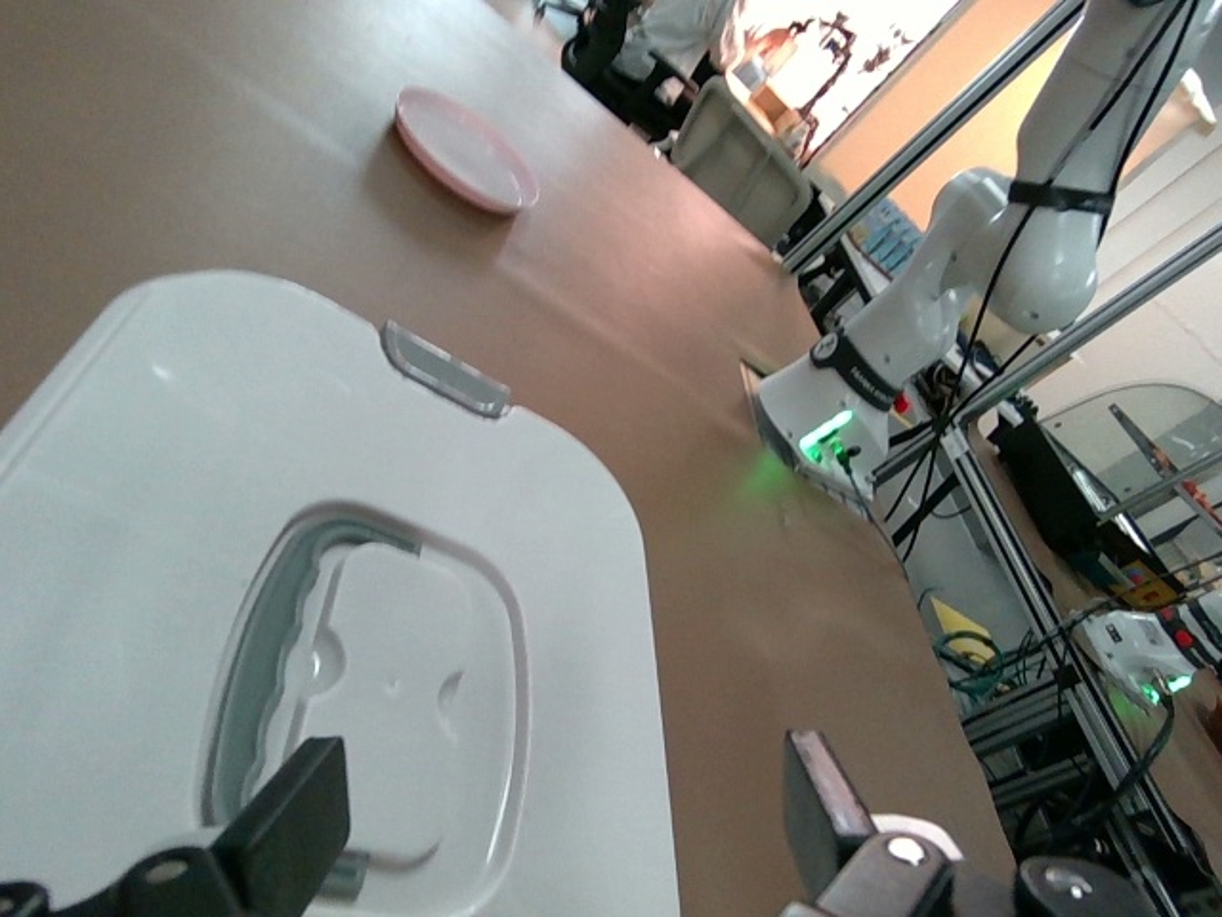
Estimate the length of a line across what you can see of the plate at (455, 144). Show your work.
Real span: about 17.8 cm
Edges: (403, 90), (522, 209)
Apparent span = sqrt((522 - 403)^2 + (209 - 90)^2) = 168 px
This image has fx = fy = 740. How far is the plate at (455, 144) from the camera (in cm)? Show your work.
Distance from the camera = focal length * real span / apparent span = 740 * 17.8 / 168 = 78.4 cm
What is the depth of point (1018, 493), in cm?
184.2
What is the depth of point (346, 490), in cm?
25.4
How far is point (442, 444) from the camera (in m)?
0.297
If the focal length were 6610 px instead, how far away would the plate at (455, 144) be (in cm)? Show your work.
Distance from the camera = focal length * real span / apparent span = 6610 * 17.8 / 168 = 700.3 cm
